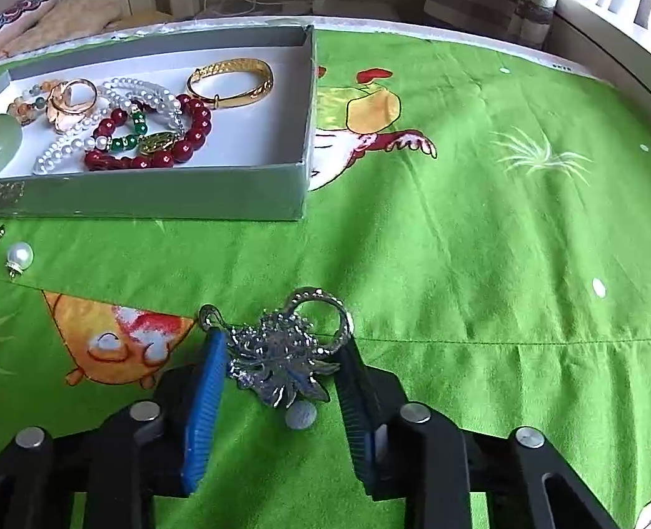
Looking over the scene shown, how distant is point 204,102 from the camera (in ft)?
0.691

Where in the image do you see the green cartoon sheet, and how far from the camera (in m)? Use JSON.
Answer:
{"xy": [492, 239], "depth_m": 0.165}

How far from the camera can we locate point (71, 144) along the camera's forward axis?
0.197 metres

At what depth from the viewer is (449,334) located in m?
0.136

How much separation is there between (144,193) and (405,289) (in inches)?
4.57

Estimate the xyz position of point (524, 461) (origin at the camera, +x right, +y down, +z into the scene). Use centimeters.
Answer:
(4.2, 4.0, 6.4)

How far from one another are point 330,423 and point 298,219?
0.286ft

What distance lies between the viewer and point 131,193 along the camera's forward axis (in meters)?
0.151

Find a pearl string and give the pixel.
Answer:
[67, 148]

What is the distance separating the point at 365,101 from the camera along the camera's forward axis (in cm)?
23.5

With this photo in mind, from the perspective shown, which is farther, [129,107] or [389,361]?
[129,107]

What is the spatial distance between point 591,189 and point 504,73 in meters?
0.152

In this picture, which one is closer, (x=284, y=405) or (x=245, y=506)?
(x=245, y=506)

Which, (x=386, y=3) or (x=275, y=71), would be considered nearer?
(x=275, y=71)

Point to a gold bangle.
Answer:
(229,82)

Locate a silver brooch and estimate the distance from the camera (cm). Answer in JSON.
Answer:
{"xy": [280, 351], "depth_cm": 12.5}

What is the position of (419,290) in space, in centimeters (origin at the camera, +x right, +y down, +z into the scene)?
(3.7, 1.0, 14.7)

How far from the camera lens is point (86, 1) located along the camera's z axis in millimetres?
713

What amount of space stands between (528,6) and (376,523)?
58.8 centimetres

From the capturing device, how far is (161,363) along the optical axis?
125 mm

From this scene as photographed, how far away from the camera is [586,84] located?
30.3 cm

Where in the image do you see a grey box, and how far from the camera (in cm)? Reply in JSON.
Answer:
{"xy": [124, 202], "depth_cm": 15.6}
